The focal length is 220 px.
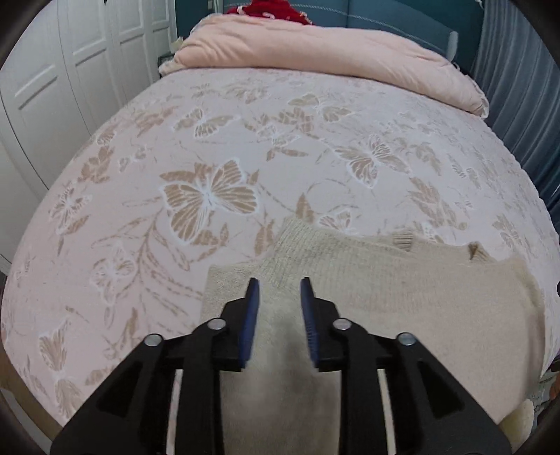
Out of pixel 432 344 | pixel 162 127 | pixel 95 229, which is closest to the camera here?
pixel 432 344

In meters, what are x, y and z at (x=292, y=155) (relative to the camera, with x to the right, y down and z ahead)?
(0.019, -0.110, 0.318)

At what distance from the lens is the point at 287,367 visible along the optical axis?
134 mm

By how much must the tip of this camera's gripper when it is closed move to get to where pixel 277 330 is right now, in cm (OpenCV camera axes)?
(-0.2, 4.5, 2.3)

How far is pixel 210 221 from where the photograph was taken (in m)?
0.24

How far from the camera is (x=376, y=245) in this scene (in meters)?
0.21

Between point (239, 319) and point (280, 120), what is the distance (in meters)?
0.39

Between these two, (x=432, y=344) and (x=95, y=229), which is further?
(x=95, y=229)

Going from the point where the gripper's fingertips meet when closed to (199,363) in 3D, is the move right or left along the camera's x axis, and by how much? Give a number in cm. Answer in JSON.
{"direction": "left", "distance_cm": 2.6}

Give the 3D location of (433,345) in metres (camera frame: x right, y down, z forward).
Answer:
(0.157, 0.121, 0.153)

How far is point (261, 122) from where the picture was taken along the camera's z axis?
37.5 cm

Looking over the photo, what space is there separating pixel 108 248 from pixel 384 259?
1.052ft

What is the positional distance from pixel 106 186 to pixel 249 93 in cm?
39.5

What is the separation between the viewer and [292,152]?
32.4 cm

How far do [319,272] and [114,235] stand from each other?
0.25 m

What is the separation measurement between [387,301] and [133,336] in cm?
25.0

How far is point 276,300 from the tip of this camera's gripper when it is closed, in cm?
5.0

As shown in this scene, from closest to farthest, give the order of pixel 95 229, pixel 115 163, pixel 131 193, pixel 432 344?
1. pixel 432 344
2. pixel 95 229
3. pixel 131 193
4. pixel 115 163

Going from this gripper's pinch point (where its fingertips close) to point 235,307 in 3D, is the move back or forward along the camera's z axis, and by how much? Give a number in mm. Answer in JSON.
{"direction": "back", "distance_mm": 39}

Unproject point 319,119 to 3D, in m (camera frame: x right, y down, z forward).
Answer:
(0.081, -0.220, 0.398)

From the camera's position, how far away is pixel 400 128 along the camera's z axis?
42.8 cm

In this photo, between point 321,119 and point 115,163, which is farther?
point 321,119

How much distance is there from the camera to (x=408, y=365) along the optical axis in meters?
0.05

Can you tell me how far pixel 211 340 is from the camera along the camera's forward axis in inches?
2.65

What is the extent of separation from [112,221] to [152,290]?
5.00 inches

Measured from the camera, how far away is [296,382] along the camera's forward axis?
0.414 feet

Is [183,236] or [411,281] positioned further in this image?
[183,236]
